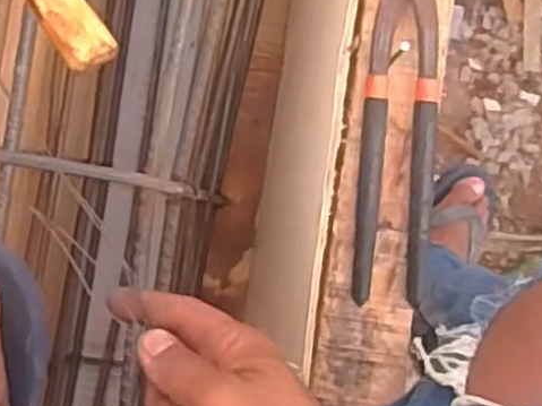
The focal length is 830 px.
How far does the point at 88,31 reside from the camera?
15.87 inches

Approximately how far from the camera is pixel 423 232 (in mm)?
468

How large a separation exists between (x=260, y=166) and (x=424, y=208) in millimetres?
501

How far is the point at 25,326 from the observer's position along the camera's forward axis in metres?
0.43

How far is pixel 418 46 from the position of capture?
473 millimetres

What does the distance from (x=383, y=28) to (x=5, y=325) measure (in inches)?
10.44

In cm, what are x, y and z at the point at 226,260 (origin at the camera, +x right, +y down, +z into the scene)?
(-5.0, 6.6, 95.2)

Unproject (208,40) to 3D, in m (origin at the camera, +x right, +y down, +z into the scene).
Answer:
(-0.061, -0.161, 0.815)

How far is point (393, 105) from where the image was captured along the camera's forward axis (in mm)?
484

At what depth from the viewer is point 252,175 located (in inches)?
37.78

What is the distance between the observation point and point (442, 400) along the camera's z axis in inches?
17.46

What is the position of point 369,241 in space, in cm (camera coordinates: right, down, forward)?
(5.6, 2.2, 46.9)

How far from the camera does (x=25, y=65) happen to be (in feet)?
1.80

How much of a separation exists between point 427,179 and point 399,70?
0.220ft

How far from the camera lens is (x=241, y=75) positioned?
0.82 metres
